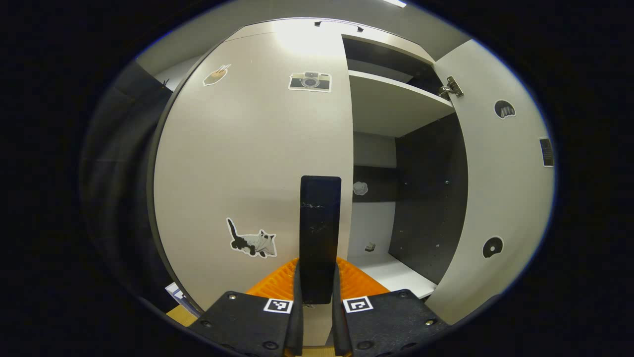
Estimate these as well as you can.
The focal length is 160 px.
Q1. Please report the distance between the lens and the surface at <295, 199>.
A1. 15.1 centimeters

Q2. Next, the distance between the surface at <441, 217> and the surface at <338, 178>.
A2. 30.2 centimeters

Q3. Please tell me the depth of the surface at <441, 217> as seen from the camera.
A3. 25.4 centimeters

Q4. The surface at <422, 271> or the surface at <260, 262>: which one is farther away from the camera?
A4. the surface at <422, 271>

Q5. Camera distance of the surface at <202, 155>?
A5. 14.6 centimeters

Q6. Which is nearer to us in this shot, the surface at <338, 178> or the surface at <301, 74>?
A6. the surface at <338, 178>

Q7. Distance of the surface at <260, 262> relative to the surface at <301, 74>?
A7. 25.8 centimeters

